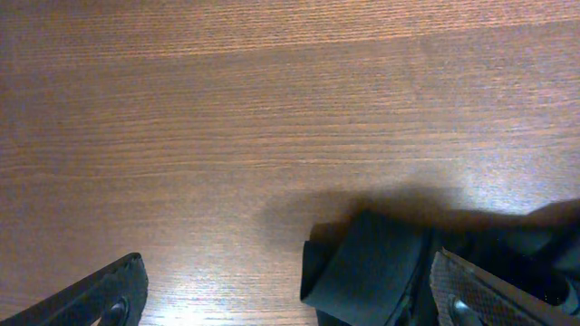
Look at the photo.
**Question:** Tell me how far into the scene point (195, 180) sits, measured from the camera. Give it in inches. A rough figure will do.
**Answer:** 11 inches

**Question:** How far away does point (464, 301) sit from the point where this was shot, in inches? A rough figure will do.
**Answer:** 3 inches

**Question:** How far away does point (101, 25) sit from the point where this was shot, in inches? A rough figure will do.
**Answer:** 10 inches

